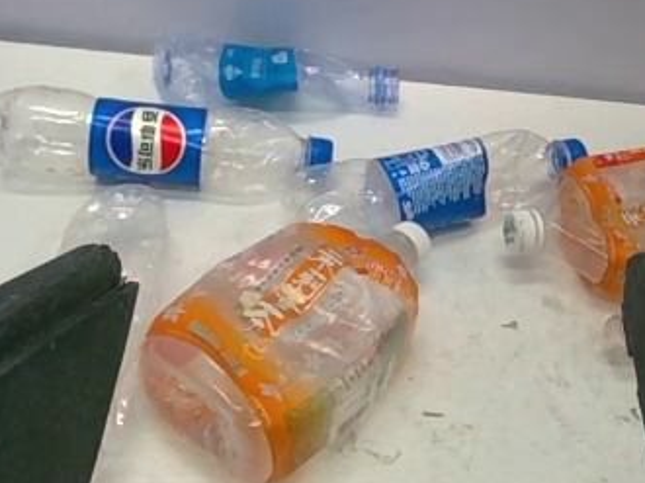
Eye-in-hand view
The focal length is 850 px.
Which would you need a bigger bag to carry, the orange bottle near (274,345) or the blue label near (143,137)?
The orange bottle.
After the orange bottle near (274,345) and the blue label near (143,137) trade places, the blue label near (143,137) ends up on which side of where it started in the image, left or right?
Right.
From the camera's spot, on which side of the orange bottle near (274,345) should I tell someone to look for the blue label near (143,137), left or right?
Left.
